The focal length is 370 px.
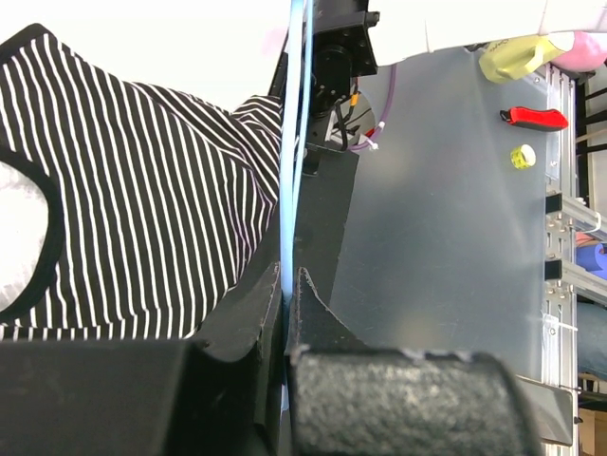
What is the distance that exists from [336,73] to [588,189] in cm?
221.5

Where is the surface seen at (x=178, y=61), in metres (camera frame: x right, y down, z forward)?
(-0.133, -0.185, 0.401)

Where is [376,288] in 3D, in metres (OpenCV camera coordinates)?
(0.090, 0.068, 0.452)

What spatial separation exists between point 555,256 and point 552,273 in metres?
0.033

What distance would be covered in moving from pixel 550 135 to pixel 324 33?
564 mm

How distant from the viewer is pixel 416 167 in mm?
520

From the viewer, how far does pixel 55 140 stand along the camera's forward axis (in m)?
0.300

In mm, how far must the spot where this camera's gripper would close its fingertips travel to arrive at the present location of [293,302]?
46

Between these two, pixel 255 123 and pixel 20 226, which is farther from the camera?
pixel 255 123

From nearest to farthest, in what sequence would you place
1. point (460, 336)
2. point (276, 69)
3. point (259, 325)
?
point (259, 325), point (276, 69), point (460, 336)

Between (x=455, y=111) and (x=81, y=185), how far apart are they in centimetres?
52.7

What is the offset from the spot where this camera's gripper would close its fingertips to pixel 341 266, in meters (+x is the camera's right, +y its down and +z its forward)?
(0.052, 0.023, 0.288)

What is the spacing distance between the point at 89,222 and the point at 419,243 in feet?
1.257

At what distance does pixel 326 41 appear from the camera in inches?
13.15

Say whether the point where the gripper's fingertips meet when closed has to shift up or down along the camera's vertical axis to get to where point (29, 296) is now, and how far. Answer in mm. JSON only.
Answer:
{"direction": "down", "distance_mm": 27}

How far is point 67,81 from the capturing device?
1.002ft

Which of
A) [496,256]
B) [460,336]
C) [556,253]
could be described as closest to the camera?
[460,336]

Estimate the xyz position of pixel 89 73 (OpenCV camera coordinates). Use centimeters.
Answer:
(-17.8, -13.3, 31.0)

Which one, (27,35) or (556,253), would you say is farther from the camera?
(556,253)

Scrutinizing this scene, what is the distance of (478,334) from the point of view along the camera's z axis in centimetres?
50.8

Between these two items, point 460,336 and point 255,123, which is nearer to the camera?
point 255,123

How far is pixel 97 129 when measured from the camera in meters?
0.306

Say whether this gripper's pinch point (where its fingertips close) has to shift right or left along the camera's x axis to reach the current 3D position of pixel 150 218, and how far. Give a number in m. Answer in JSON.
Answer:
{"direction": "left", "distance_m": 0.118}

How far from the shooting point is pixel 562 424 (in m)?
0.535

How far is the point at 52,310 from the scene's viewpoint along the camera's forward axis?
0.863 ft

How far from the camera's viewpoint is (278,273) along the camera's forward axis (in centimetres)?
12.9

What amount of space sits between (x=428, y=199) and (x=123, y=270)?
1.299 ft
